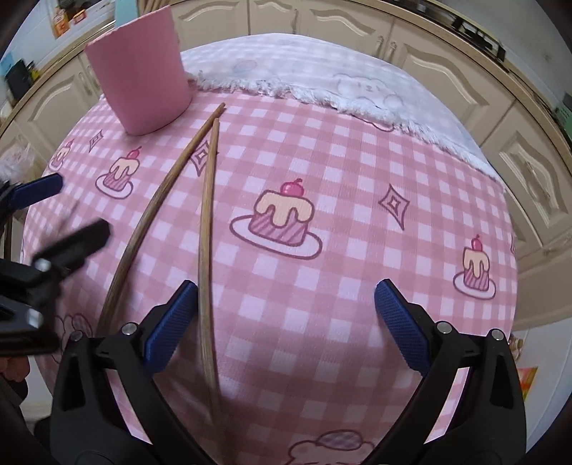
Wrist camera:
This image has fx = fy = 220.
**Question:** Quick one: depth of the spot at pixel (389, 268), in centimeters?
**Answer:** 12.1 cm

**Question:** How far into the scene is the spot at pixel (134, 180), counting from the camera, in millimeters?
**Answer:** 142 mm

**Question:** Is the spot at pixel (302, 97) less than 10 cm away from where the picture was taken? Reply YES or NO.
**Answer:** NO

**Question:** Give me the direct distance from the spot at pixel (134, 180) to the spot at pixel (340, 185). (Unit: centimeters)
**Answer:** 15.6 cm

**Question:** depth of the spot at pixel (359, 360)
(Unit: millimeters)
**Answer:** 98 mm

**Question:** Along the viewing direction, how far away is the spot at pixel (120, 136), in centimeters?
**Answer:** 16.5 cm

